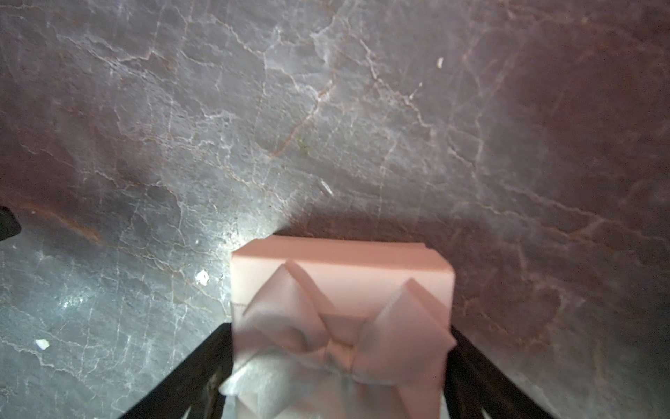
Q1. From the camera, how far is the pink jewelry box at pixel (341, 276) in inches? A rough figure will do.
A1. Around 3 inches.

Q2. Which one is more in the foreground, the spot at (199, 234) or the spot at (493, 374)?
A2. The spot at (493, 374).

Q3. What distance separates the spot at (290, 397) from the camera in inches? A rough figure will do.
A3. Around 3 inches.

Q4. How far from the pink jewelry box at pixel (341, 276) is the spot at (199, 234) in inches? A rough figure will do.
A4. Around 3 inches.

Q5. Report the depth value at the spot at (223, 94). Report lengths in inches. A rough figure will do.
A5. Around 4 inches.

